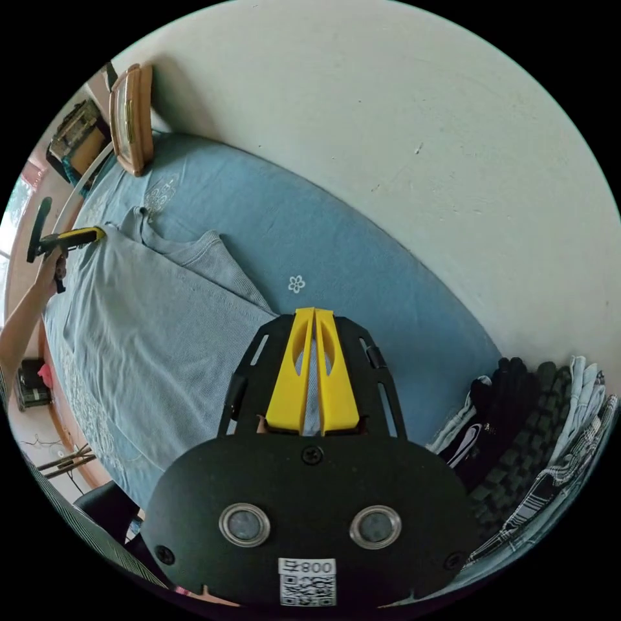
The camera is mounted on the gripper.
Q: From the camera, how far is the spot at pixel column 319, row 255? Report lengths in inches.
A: 14.6 inches
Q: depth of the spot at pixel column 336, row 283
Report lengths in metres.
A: 0.371 metres
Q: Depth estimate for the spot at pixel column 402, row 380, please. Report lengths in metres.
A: 0.374 metres
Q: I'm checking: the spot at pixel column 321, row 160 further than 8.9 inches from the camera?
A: yep
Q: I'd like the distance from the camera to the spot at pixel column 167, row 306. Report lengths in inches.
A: 14.1 inches
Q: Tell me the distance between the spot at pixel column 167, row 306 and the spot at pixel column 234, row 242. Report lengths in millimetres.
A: 225 millimetres
